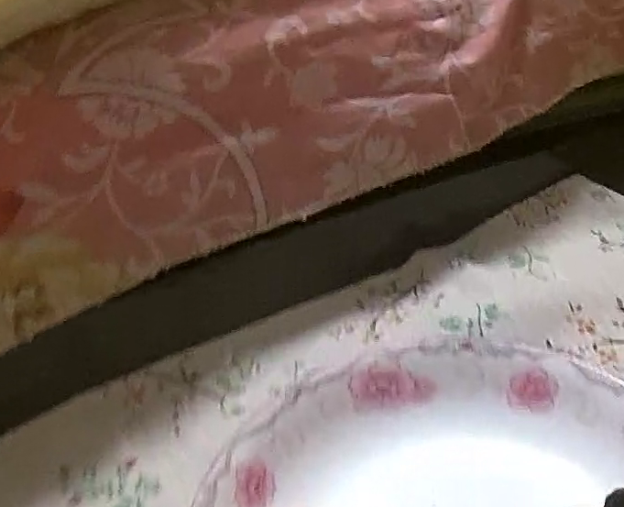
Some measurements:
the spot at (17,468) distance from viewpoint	27.4 centimeters
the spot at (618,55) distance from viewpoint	37.1 centimeters
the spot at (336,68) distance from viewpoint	30.3 centimeters
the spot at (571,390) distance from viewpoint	24.0 centimeters
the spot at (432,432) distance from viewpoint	25.1 centimeters
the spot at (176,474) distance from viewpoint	26.4 centimeters
